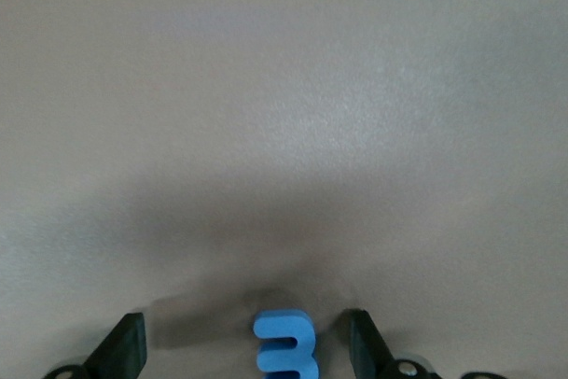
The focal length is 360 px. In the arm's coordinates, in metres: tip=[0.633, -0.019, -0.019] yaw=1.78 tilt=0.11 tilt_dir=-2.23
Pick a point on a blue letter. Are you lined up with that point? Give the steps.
Blue letter: pixel (287, 355)
Spot straight below the gripper: (247, 318)
Error right in the image ≈ 0.018 m
Error up in the image ≈ -0.007 m
Image right, in the arm's axes = (cos(yaw), sin(yaw)) = (cos(1.78), sin(1.78)) = (-0.208, 0.978)
Image up, in the arm's axes = (-sin(yaw), cos(yaw)) = (-0.978, -0.208)
Move = error right × image right + error up × image up = 0.018 × (-0.208, 0.978) + (-0.007) × (-0.978, -0.208) = (0.003, 0.019) m
Target = tip + move = (0.633, -0.019) + (0.003, 0.019) = (0.636, 0.000) m
Length of the move = √(0.003² + 0.019²) = 0.019 m
Lined up (within 0.02 m)? 0.019 < 0.02, so yes
